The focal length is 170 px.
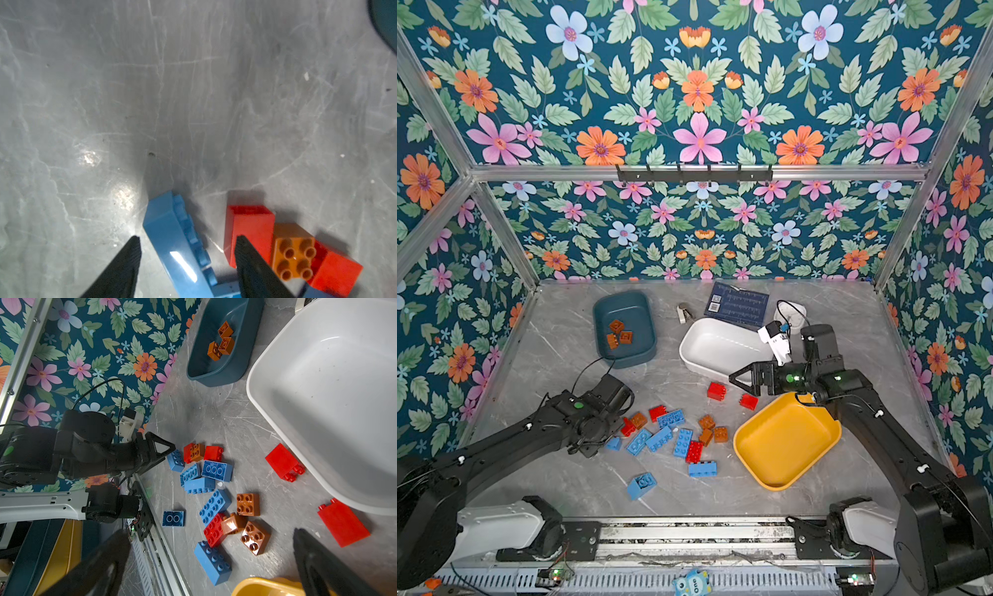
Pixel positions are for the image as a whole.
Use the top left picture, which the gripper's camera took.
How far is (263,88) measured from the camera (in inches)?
5.00

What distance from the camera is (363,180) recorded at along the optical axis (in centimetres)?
15.1

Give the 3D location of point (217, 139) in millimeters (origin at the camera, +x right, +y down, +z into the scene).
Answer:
(14, -7, 125)

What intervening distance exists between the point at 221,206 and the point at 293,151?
0.071 metres

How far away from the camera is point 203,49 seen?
0.383 ft

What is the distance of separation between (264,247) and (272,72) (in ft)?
0.401

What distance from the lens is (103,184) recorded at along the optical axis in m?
0.115

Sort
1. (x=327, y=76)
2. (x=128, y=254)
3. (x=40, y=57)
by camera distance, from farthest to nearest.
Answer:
(x=327, y=76)
(x=40, y=57)
(x=128, y=254)

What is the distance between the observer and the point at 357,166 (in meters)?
0.148

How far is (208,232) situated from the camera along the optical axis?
0.437 feet

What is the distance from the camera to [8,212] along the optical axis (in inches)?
4.18

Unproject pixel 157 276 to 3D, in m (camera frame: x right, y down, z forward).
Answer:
(-0.033, 0.094, 0.130)

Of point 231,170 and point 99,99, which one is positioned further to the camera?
point 231,170

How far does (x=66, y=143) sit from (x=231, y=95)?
0.119 metres

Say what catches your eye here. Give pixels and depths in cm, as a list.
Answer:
- blue brick [167,232]: 9.5 cm
- adjoining red brick [252,224]: 12.3 cm

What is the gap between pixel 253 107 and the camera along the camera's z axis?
0.127 meters

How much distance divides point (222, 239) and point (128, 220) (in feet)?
0.248

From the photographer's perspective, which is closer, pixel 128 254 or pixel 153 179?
pixel 128 254
